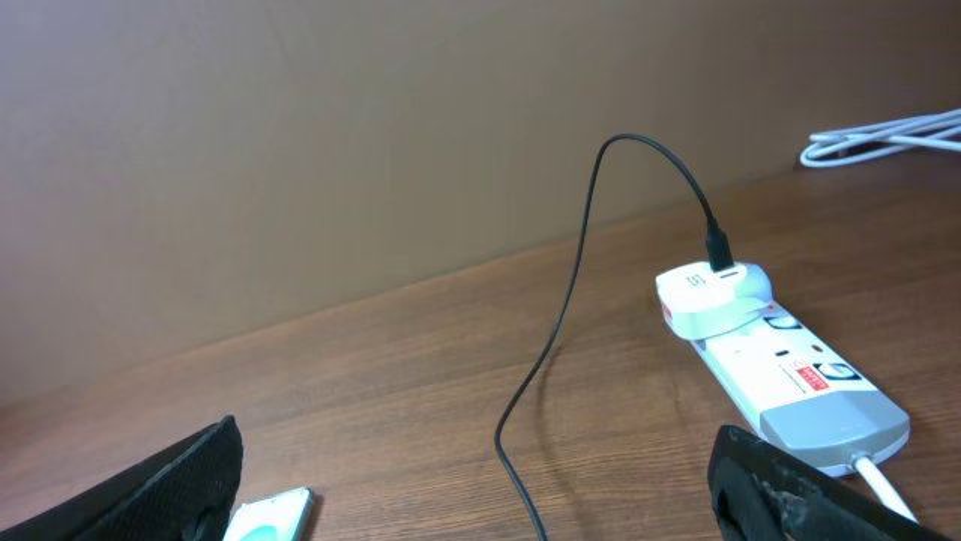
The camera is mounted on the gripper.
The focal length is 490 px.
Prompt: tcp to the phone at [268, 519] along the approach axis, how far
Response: About 0.172 metres.

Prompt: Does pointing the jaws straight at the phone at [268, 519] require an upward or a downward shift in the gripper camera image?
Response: Down.

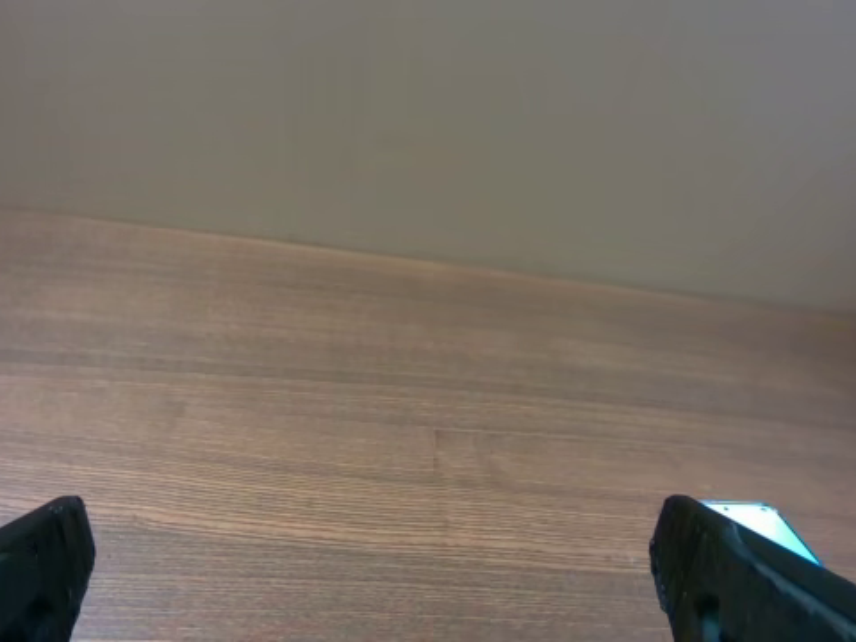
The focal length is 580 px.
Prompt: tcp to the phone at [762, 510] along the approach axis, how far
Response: About 0.198 metres.

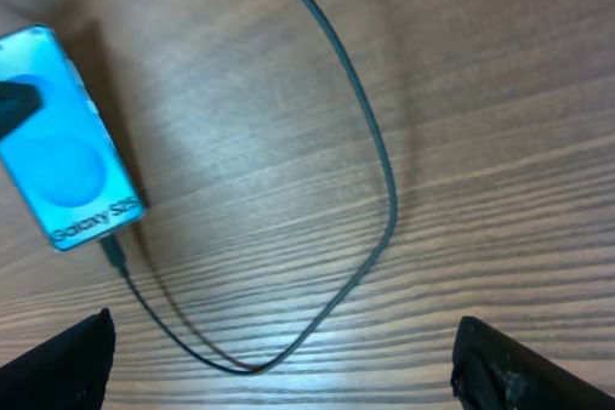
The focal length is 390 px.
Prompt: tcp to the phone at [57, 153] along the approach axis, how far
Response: About 0.182 metres.

